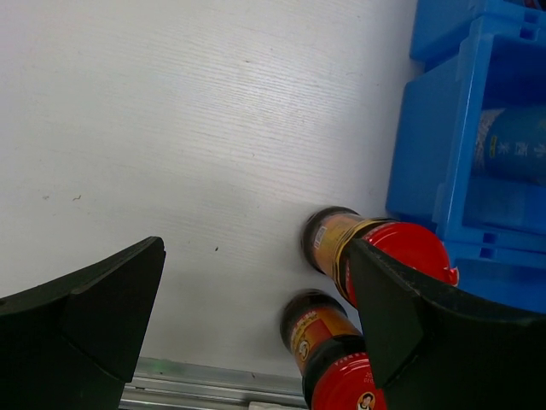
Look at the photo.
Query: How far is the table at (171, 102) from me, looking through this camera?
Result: 0.302 m.
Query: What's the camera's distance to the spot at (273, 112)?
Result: 0.315 m.
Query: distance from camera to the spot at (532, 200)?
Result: 0.358 m.
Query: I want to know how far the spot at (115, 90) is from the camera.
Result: 0.294 m.
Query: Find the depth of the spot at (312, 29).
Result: 0.313 m.
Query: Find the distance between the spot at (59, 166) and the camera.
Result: 0.294 m.
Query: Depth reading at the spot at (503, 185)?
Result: 0.352 m.
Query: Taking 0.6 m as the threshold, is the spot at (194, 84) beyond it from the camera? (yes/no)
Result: No.
